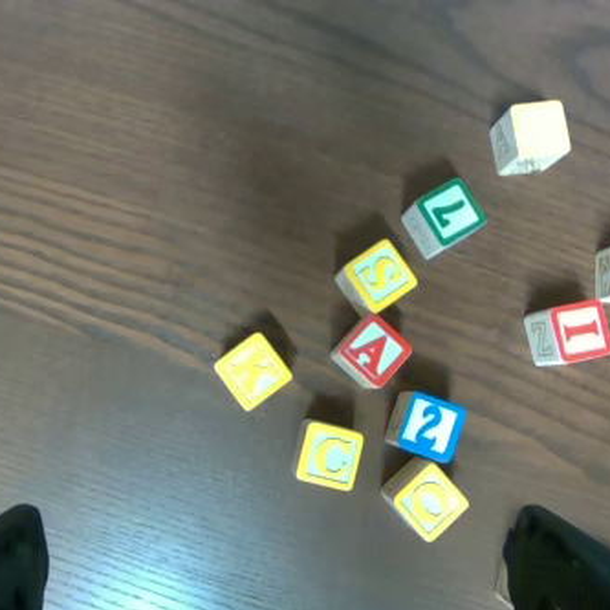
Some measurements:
If this photo were mirrored horizontally, would the yellow cube near (253, 372) appear to the left or right of the block near (530, 130)?
right
If you numbered the yellow cube near (253, 372) and the block near (530, 130) from left to right, which would get number 1: the block near (530, 130) or the yellow cube near (253, 372)?
the yellow cube
